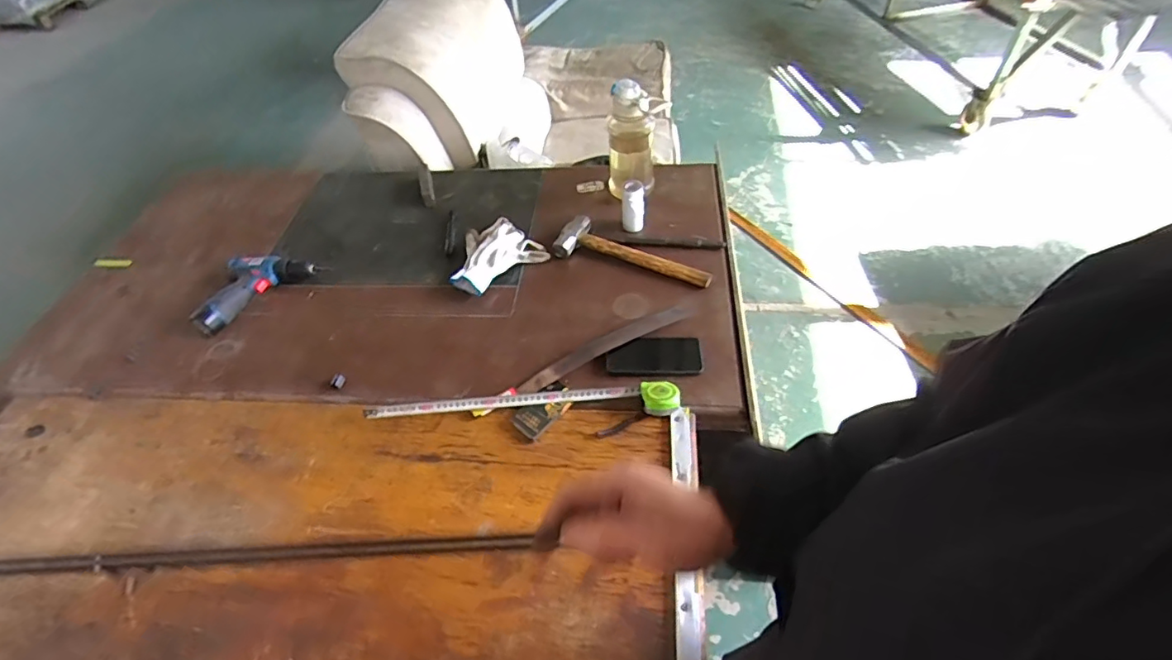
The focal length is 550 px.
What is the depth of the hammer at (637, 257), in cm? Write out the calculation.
Edges: (553, 242), (712, 277)
Actual size across the view ≈ 32.0 cm
Apparent size = √((712 − 553)² + (277 − 242)²) = 163 px
Distance from the camera = focal length × actual size / apparent size = 550 × 32.0 / 163 = 108.0 cm
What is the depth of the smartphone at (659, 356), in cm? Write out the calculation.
Edges: (604, 356), (702, 356)
Actual size across the view ≈ 16.3 cm
Apparent size = 702 − 604 = 98 px
Distance from the camera = focal length × actual size / apparent size = 550 × 16.3 / 98 = 91.5 cm
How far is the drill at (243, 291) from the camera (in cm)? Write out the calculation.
Edges: (199, 330), (313, 263)
Actual size across the view ≈ 26.4 cm
Apparent size = √((313 − 199)² + (330 − 263)²) = 132 px
Distance from the camera = focal length × actual size / apparent size = 550 × 26.4 / 132 = 110.0 cm
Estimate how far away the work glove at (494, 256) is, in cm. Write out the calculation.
Edges: (454, 287), (539, 243)
Actual size across the view ≈ 19.2 cm
Apparent size = √((539 − 454)² + (287 − 243)²) = 96 px
Distance from the camera = focal length × actual size / apparent size = 550 × 19.2 / 96 = 110.0 cm
